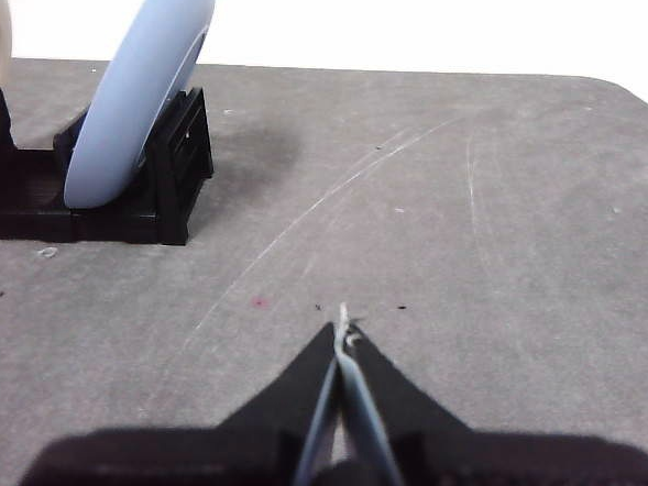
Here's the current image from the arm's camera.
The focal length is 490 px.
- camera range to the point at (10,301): 0.309 m
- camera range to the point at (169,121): 0.339 m
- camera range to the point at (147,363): 0.271 m
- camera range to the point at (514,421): 0.244 m
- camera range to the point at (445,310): 0.309 m
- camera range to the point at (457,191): 0.434 m
